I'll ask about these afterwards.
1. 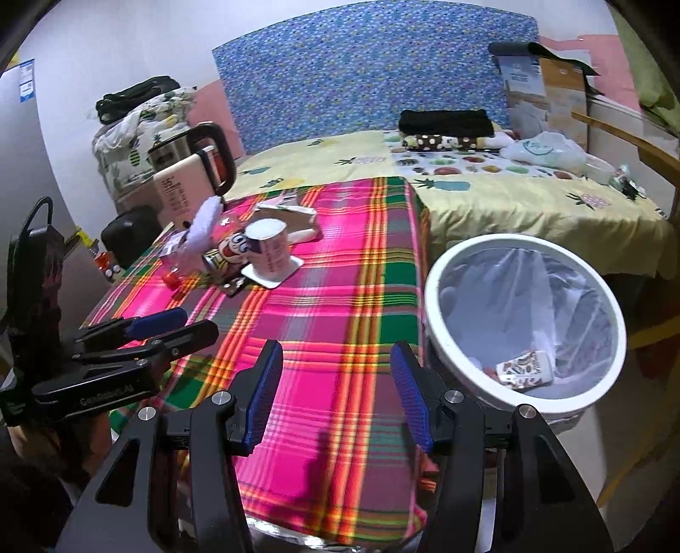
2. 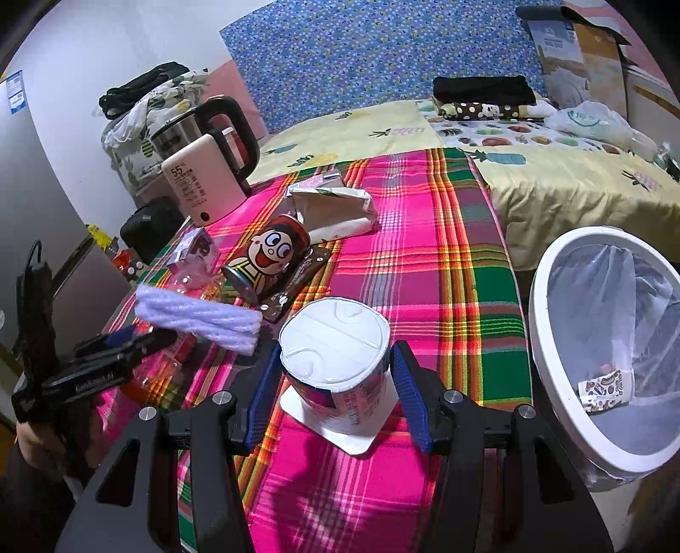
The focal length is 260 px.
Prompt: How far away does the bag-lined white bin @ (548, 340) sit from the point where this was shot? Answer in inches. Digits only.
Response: 4.9

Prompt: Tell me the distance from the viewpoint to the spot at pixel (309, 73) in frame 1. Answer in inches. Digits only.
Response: 43.1

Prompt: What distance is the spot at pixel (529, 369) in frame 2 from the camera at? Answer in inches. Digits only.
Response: 5.0

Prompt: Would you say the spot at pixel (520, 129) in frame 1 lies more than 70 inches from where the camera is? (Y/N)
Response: N.

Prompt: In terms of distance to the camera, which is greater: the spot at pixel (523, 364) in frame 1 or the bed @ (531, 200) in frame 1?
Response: bed @ (531, 200) in frame 1

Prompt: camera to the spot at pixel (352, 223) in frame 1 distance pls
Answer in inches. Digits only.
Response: 15.0

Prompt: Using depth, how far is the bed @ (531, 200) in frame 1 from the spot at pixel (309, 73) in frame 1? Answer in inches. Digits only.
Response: 50.0

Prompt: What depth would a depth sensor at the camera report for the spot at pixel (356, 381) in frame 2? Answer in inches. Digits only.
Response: 3.7

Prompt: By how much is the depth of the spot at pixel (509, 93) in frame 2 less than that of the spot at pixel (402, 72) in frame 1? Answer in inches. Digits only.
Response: 15.6

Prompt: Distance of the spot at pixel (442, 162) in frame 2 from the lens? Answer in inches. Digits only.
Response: 13.5

